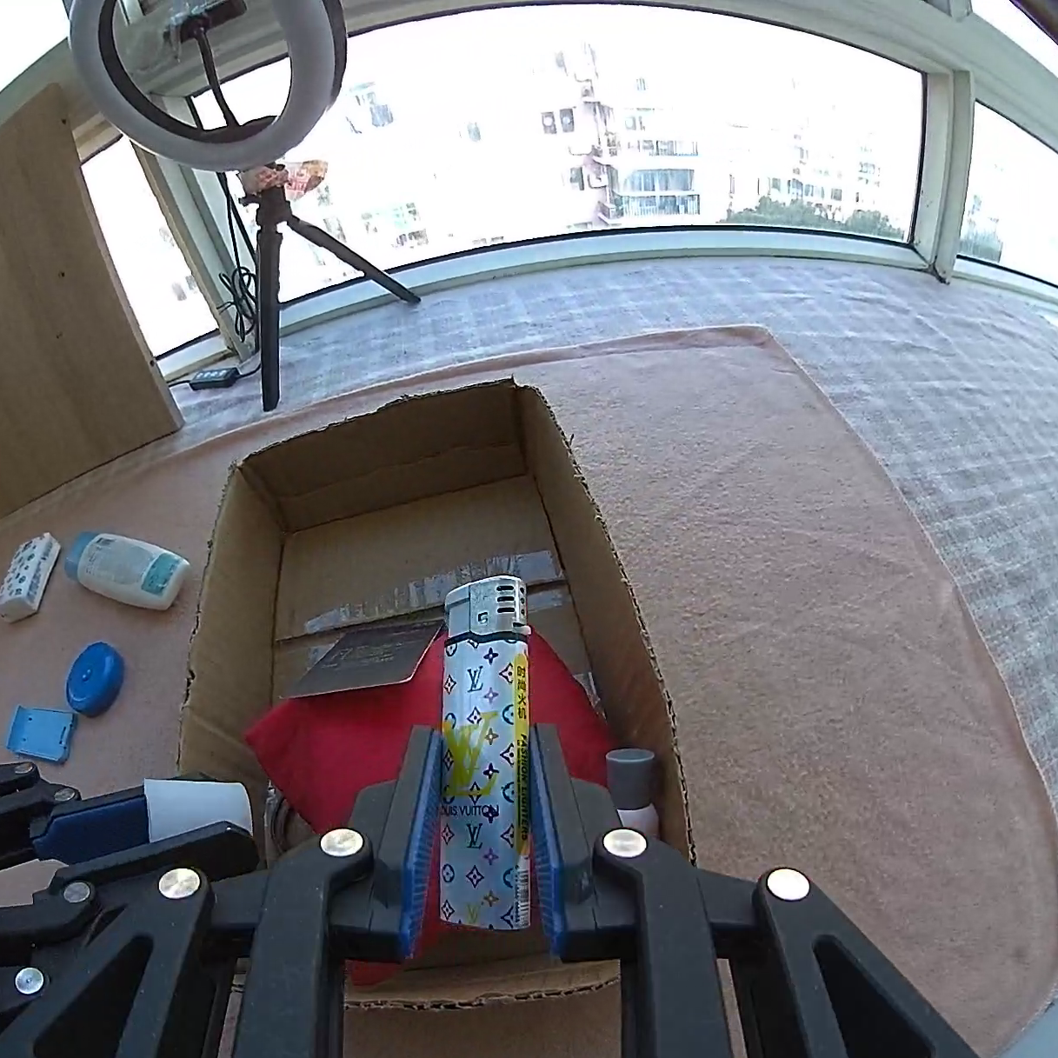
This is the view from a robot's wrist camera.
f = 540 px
Give the pixel coordinates of an open cardboard box. Answer: (218, 607)
Where in the image do you see the flat blue square, and how far from the camera (in mm)? Answer: (42, 734), 269 mm
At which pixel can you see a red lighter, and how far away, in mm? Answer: Not in view.
